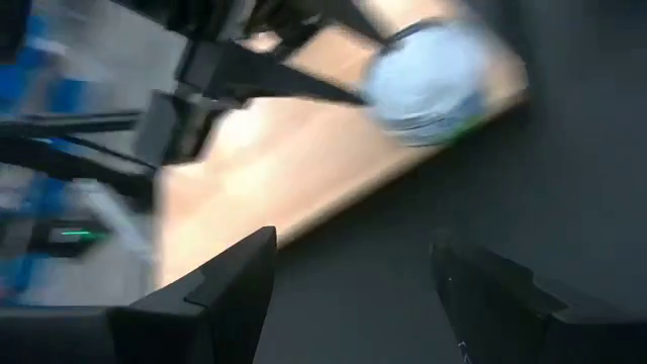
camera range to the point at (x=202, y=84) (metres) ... 0.152
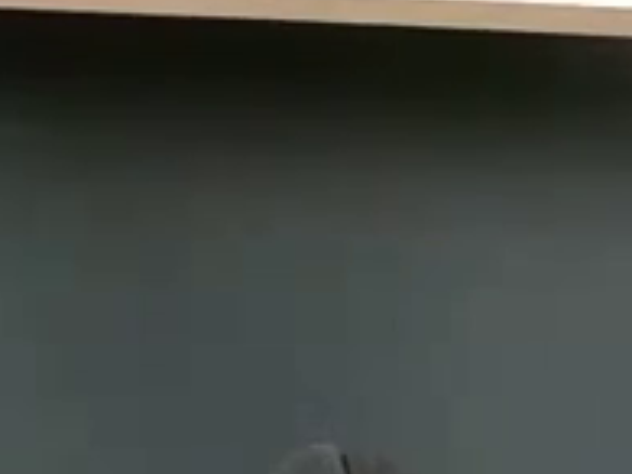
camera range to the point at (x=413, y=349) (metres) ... 0.314
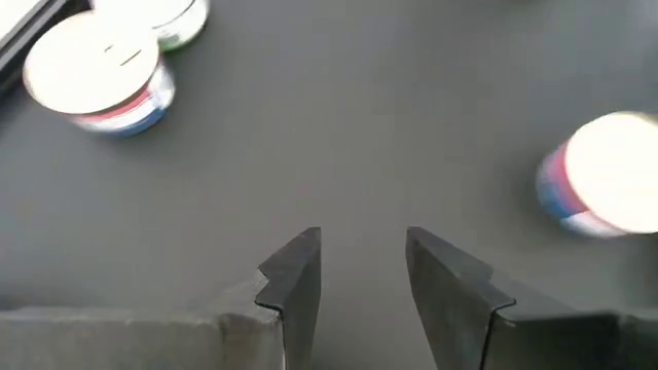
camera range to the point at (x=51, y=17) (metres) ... 0.281
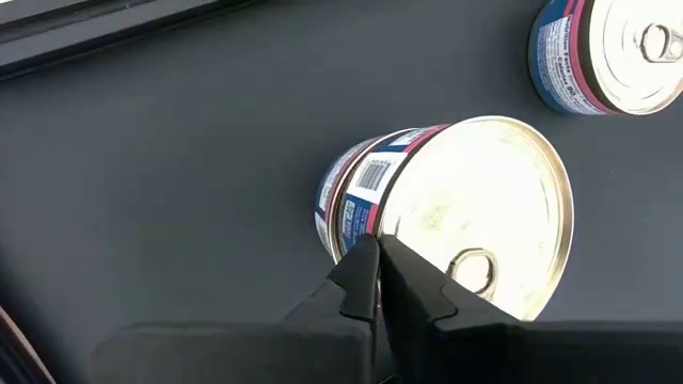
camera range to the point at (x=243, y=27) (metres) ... 0.168
